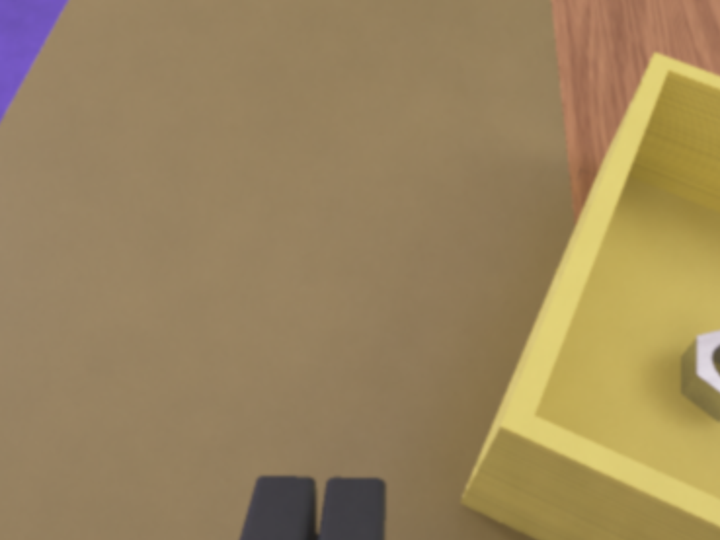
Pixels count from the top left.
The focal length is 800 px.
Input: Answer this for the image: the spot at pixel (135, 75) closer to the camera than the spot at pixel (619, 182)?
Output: no
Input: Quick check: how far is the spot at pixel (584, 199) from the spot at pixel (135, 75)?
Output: 7.4 inches
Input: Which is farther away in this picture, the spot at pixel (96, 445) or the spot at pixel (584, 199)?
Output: the spot at pixel (584, 199)
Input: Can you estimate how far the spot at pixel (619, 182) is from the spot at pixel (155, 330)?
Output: 6.1 inches
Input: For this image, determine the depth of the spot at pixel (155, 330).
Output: 10.4 inches
